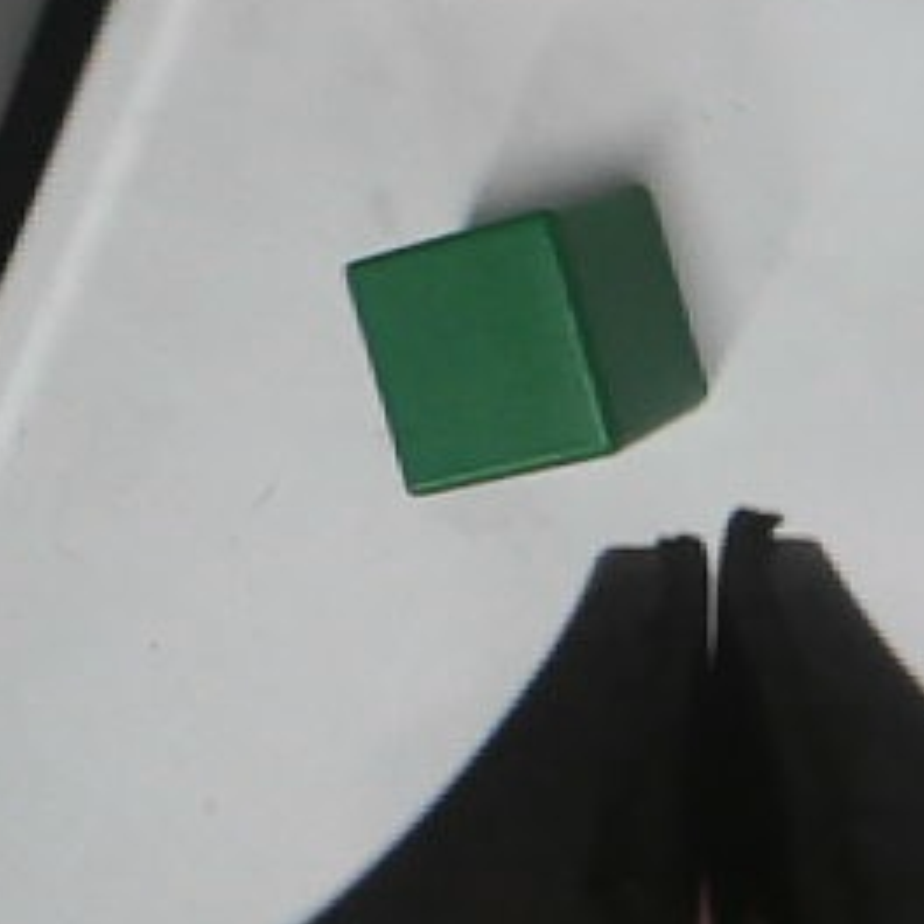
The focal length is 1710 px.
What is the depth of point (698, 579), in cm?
11.8
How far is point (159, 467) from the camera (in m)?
0.428
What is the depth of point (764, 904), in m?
0.089
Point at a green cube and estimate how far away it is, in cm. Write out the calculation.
Location: (526, 337)
Edges: (380, 384), (681, 302)
Span in pixels = √((681 − 380)² + (384 − 302)²) = 312 px
Physical span ≈ 6.4 cm
Depth = focal length × physical span ÷ span in pixels = 1710 × 6.4 ÷ 312 = 35.1 cm
